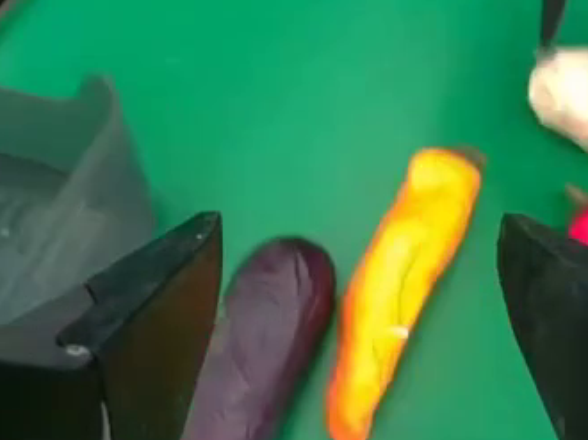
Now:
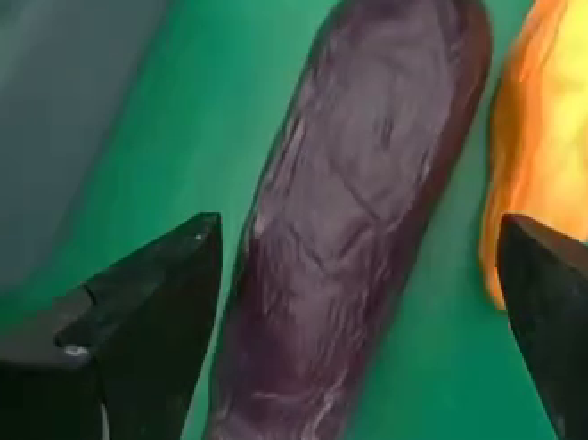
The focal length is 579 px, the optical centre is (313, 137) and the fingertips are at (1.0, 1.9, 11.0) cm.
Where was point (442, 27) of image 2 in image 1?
[297, 277]
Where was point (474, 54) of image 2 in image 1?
[318, 293]
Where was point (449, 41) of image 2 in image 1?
[300, 285]
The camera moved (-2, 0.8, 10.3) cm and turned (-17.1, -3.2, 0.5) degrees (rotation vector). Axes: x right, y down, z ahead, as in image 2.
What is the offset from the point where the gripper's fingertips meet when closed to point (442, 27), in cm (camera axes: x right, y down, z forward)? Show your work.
Match in image 1: (297, 277)
Lens distortion: small
Corrected for the turn = (297, 277) rotated by (17.1, 3.2, -0.5) degrees = (330, 101)
Shift in x = 330 - 442 = -112 px
Pixels from centre = 330 - 313 = 17 px
Depth = (focal length * move right - pixels from centre * move ahead) / shift = (579 * (-2) - 17 * 10.3) / (-112) = (-1158 - 175.1) / (-112) = -1333.1 / (-112) = 11.9 cm
Right of the camera = (x - centre x) * depth / focal length = (442 - 313) * 11.9 / 579 = 2.7 cm
Down from the camera = (y - centre y) * depth / focal length = (27 - 137) * 11.9 / 579 = -2.3 cm
From the fingertips = (right, down, depth) - fingertips = (2.7, -2.3, 11.9) - (1.0, 1.9, 11.0) = (1.7, -4.2, 0.9) cm
If I closed now, would that point be between the fingertips? no
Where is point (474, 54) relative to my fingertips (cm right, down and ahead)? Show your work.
Match in image 1: (318, 293)
Lens distortion: small
Corrected for the turn = (318, 293) rotated by (17.1, 3.2, -0.5) degrees = (350, 116)
Shift in x = 350 - 474 = -124 px
Pixels from centre = 350 - 313 = 37 px
Depth = (focal length * move right - pixels from centre * move ahead) / shift = (579 * (-2) - 37 * 10.3) / (-124) = (-1158 - 381.1) / (-124) = -1539.1 / (-124) = 12.4 cm
Right of the camera = (x - centre x) * depth / focal length = (474 - 313) * 12.4 / 579 = 3.4 cm
Down from the camera = (y - centre y) * depth / focal length = (54 - 137) * 12.4 / 579 = -1.8 cm
From the fingertips = (right, down, depth) - fingertips = (3.4, -1.8, 12.4) - (1.0, 1.9, 11.0) = (2.4, -3.7, 1.4) cm
If I closed now, would that point be between the fingertips? no
